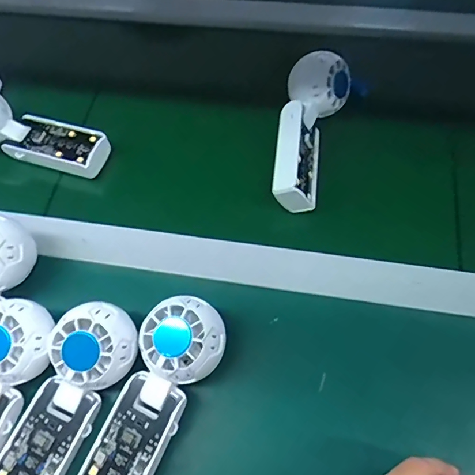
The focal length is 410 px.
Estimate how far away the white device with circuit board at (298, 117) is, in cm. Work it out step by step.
Opposite edges: (329, 51), (283, 207)
Physical span ≈ 16.1 cm
Span in the image = √((329 - 283)² + (207 - 51)²) = 163 px
Distance = focal length × physical span / span in the image = 410 × 16.1 / 163 = 40.5 cm
